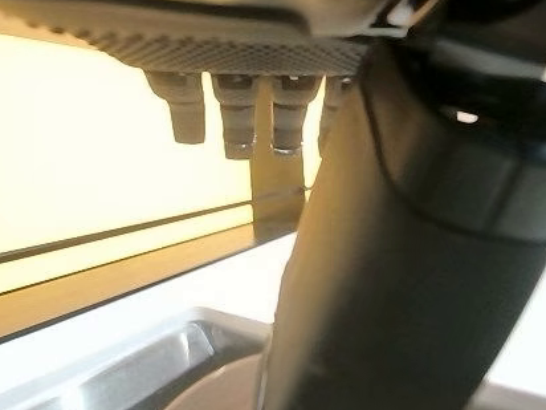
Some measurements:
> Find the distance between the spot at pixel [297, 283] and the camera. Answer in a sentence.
The spot at pixel [297, 283] lies at roughly 8 centimeters from the camera.
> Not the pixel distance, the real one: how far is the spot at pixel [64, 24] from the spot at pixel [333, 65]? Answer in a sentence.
Taking depth into account, the spot at pixel [64, 24] and the spot at pixel [333, 65] are 5 centimeters apart.
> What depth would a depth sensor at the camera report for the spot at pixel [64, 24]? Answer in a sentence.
From where the picture was taken, the spot at pixel [64, 24] is about 7 centimeters away.
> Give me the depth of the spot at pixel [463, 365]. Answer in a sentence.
Relative to the camera, the spot at pixel [463, 365] sits at a depth of 7 centimeters.
